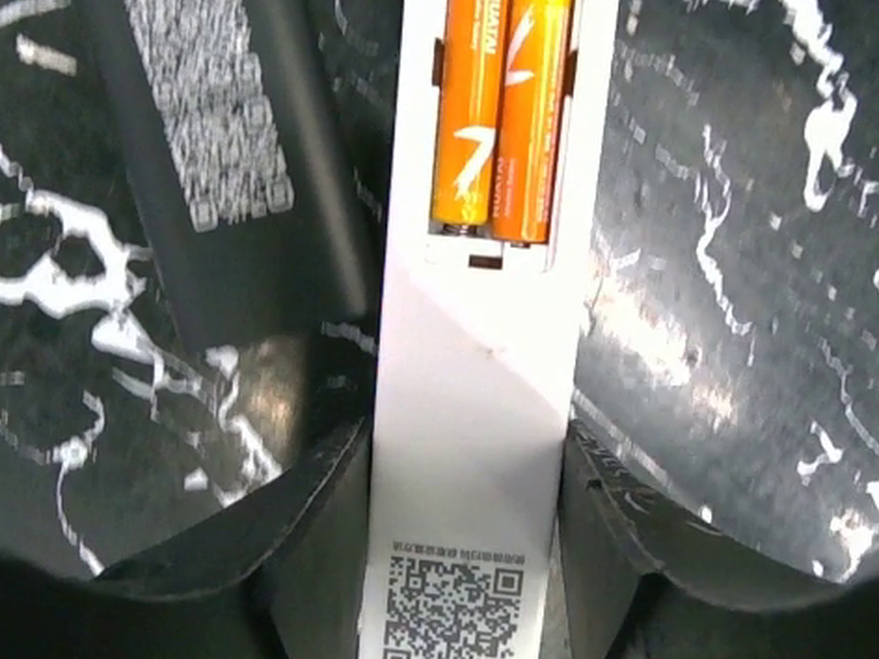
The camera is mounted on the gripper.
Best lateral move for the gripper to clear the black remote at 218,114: right.
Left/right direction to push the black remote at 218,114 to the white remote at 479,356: right.
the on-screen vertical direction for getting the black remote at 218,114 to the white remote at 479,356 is down
